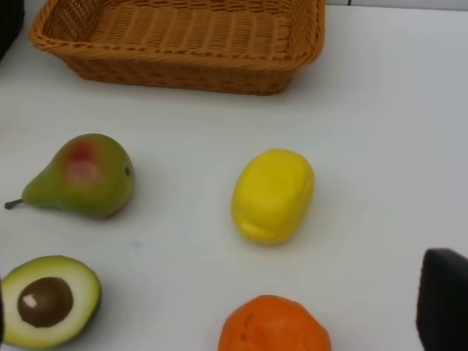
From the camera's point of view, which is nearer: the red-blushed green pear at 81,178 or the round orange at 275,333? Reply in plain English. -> That's the round orange.
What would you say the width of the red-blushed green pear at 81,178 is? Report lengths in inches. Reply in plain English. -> It measures about 3.0 inches.
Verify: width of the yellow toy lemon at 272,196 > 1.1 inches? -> yes
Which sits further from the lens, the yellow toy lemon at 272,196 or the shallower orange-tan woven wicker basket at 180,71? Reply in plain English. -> It would be the shallower orange-tan woven wicker basket.
